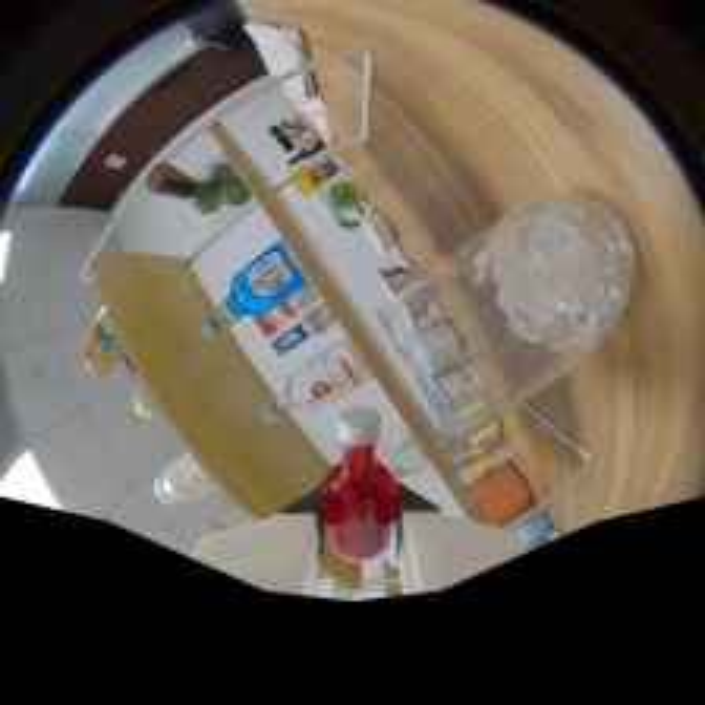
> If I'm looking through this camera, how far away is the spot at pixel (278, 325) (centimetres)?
201.8
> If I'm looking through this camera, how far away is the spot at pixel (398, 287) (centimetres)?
53.2
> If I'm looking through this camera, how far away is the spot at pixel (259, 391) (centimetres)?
35.0
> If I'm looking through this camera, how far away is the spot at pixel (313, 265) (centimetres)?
15.9
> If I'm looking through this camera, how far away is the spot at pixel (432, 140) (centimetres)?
18.3
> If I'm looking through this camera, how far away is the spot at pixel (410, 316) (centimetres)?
8.7
